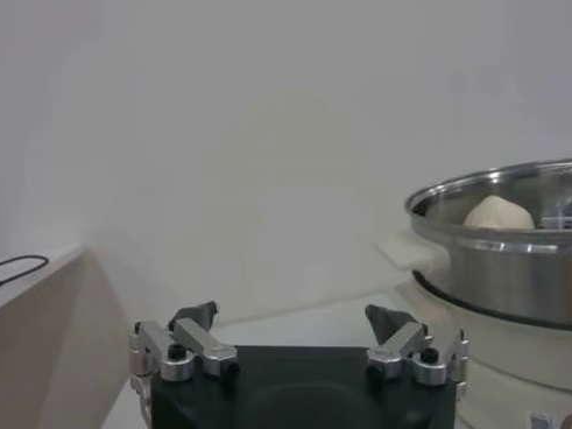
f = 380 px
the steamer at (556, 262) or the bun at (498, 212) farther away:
The bun
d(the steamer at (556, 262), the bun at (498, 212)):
18.7 centimetres
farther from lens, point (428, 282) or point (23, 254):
Point (23, 254)
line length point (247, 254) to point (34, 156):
41.0 centimetres
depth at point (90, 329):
71.1 centimetres
